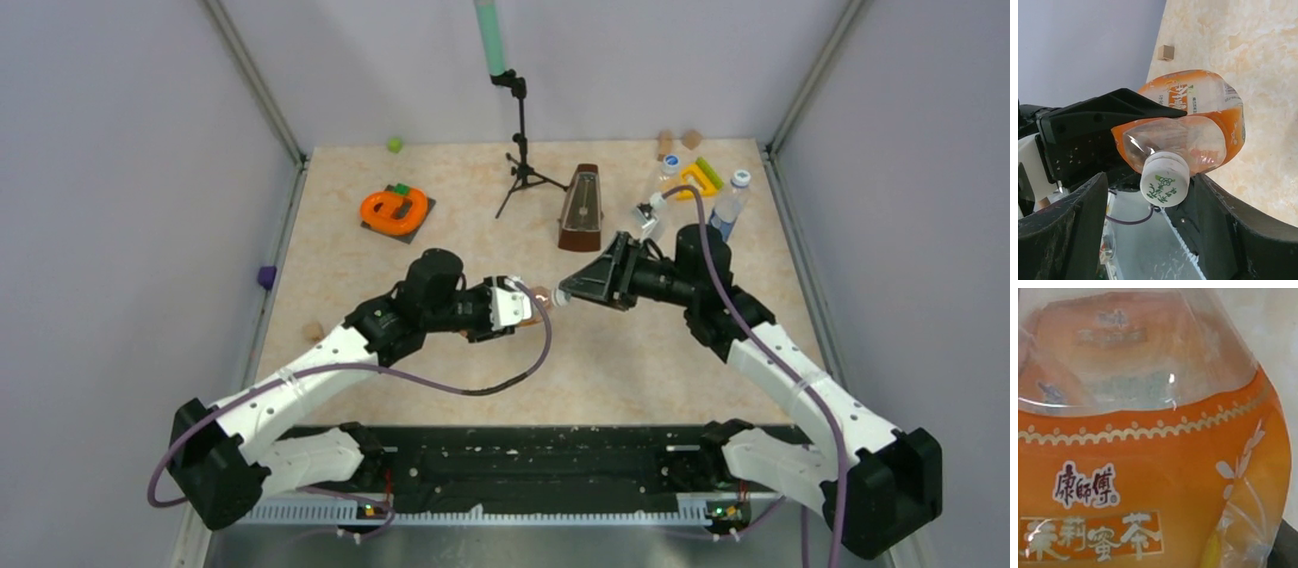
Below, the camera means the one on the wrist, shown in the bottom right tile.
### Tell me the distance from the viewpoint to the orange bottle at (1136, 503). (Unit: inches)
Depth: 3.3 inches.

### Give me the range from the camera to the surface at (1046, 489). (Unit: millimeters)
Estimated at 83 millimeters.

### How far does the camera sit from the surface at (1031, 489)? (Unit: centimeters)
8.3 centimeters, roughly.

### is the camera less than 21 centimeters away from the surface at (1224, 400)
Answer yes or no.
Yes

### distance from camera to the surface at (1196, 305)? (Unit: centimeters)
Depth: 9.8 centimeters.

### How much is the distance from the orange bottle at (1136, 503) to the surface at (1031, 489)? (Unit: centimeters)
1.6 centimeters

